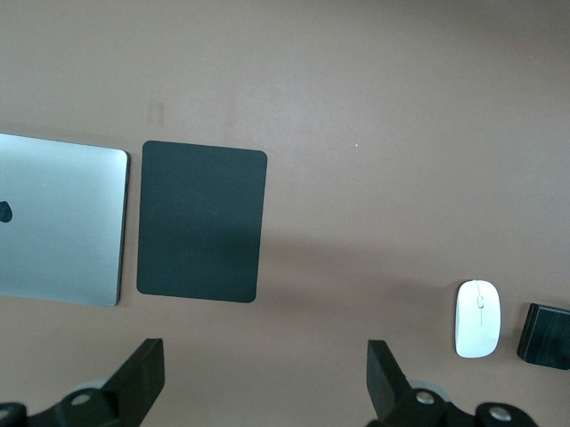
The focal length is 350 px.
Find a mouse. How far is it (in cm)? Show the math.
Location: (478, 318)
Edges: (476, 357), (479, 280)
Size in pixels = sqrt((479 - 476)^2 + (357 - 280)^2) = 77 px
Actual size ≈ 11.0 cm
Distance = focal length * actual size / size in pixels = 350 * 11.0 / 77 = 50.0 cm
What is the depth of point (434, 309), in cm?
48.3
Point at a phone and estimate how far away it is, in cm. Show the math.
Location: (545, 336)
Edges: (542, 366), (553, 307)
Size in pixels = sqrt((553 - 542)^2 + (366 - 307)^2) = 60 px
Actual size ≈ 8.7 cm
Distance = focal length * actual size / size in pixels = 350 * 8.7 / 60 = 50.7 cm
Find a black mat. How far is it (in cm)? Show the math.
Location: (202, 223)
Edges: (193, 297), (205, 146)
Size in pixels = sqrt((205 - 193)^2 + (297 - 146)^2) = 151 px
Actual size ≈ 20.5 cm
Distance = focal length * actual size / size in pixels = 350 * 20.5 / 151 = 47.5 cm
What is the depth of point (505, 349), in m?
0.494
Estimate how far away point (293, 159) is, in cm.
45.3
